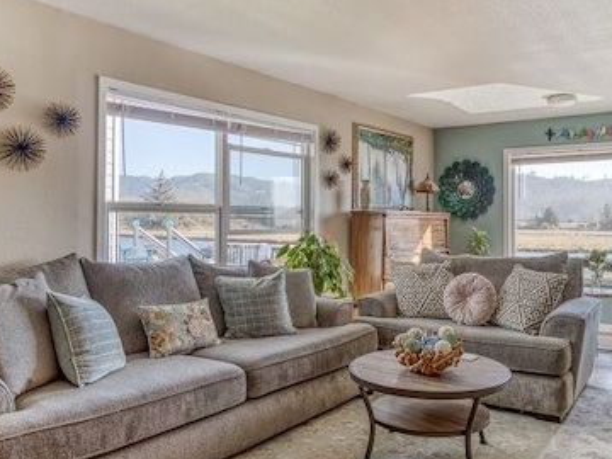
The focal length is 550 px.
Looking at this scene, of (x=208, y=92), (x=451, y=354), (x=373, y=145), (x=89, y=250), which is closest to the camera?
(x=451, y=354)

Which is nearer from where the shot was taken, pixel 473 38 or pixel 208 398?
pixel 208 398

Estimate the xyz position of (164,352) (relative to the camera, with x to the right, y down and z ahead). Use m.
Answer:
(-0.75, 0.66, 2.99)

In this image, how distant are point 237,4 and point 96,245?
1694 mm

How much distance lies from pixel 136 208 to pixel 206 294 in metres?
0.79

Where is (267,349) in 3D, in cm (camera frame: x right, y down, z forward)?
(-21, 68, 312)

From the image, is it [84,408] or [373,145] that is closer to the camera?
[84,408]

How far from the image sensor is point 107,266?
3227 millimetres

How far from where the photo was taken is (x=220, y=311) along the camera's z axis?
3557 millimetres

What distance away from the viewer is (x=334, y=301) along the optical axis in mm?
3947

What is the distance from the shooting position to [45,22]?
10.9ft

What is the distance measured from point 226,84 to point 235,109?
199 mm

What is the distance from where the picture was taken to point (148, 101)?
3.86m

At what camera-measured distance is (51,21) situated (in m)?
3.34

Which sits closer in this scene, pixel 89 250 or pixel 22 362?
pixel 22 362

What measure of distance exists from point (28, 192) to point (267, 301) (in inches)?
59.5

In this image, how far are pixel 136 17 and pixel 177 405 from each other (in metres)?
2.31

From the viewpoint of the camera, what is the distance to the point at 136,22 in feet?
11.6

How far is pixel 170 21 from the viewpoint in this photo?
3490 mm

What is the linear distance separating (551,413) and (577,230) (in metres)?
3.64

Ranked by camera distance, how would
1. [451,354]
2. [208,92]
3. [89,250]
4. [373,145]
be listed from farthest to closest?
[373,145]
[208,92]
[89,250]
[451,354]

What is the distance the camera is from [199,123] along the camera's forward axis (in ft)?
13.8

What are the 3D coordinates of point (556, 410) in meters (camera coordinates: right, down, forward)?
(1.51, 1.09, 3.20)
